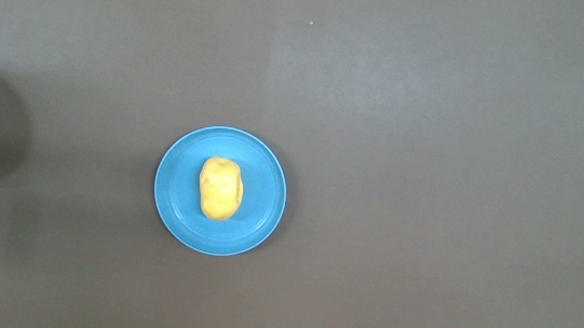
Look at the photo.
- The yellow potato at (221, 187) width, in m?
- 0.061 metres.
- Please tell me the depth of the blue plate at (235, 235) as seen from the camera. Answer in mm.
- 659 millimetres.
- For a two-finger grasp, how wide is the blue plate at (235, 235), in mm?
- 199 millimetres.
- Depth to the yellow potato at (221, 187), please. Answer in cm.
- 59.9 centimetres.
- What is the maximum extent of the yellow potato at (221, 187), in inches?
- 3.6 inches.
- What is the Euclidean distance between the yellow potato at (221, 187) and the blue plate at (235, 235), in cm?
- 9.8 centimetres.
